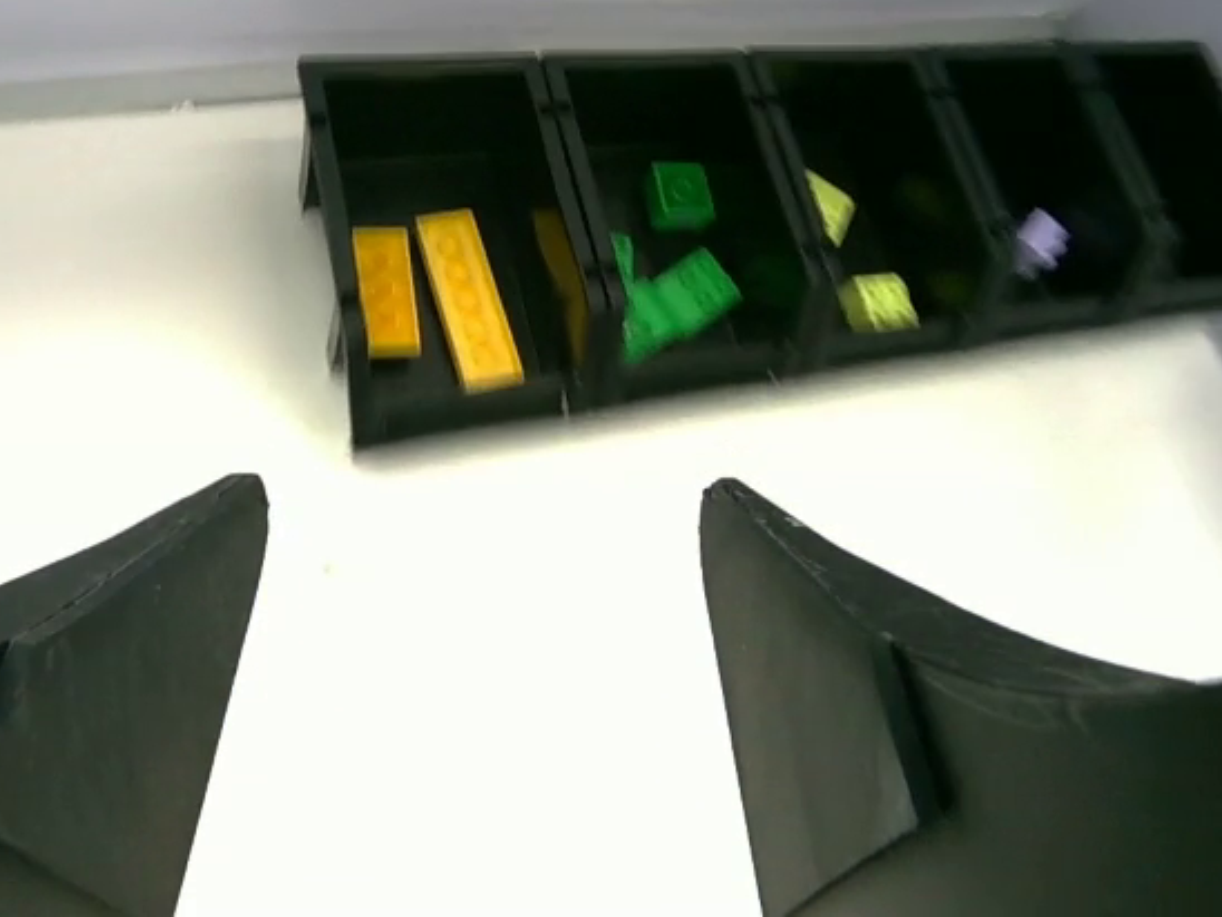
How wide is the green brick at (679, 190) where the fingers would close on it? Say it as you would aloud.
four centimetres
Could you estimate how far the green brick at (679, 190) is from the camera? Say it as you would aloud.
fifty centimetres
